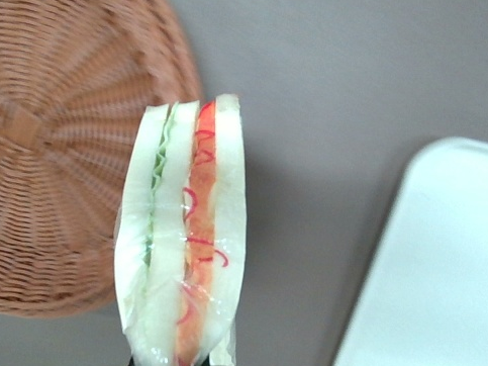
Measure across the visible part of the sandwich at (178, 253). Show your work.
Physical span: about 4.7 cm
Edge pixels: (114, 253), (245, 253)
Span in pixels = 245 - 114 = 131 px
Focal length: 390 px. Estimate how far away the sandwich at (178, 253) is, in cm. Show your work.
Distance from the camera = focal length * physical span / span in pixels = 390 * 4.7 / 131 = 14.0 cm
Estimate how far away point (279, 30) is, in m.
0.28
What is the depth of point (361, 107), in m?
0.29
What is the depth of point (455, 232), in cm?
31.3
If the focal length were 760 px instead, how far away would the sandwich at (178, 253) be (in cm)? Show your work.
Distance from the camera = focal length * physical span / span in pixels = 760 * 4.7 / 131 = 27.3 cm
